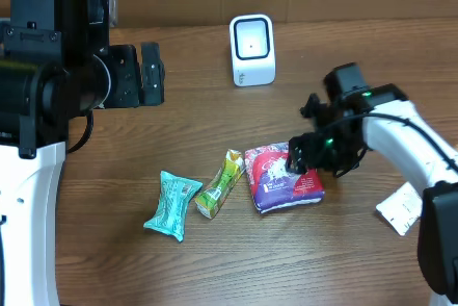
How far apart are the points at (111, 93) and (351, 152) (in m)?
0.428
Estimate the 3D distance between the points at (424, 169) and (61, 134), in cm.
38.0
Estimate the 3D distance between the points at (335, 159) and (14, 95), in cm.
56.6
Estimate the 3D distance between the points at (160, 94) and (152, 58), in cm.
4.0
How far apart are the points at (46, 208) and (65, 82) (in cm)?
10.3
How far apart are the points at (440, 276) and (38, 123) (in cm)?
42.0
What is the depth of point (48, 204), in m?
0.393
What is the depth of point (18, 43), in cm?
39.1
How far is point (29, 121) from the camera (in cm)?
34.5
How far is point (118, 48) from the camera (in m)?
0.504
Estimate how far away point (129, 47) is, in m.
0.503
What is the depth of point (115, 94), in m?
0.519
